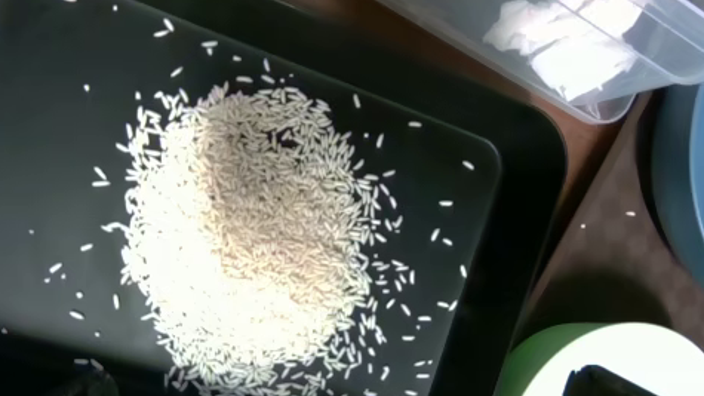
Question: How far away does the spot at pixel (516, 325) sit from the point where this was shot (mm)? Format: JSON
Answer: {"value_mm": 218}

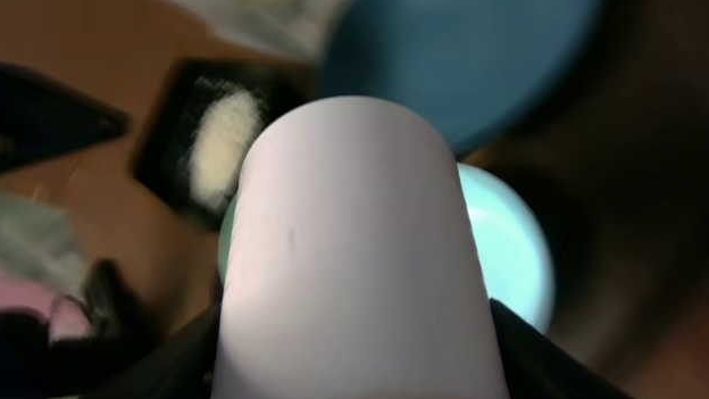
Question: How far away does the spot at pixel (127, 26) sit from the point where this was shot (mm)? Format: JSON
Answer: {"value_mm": 638}

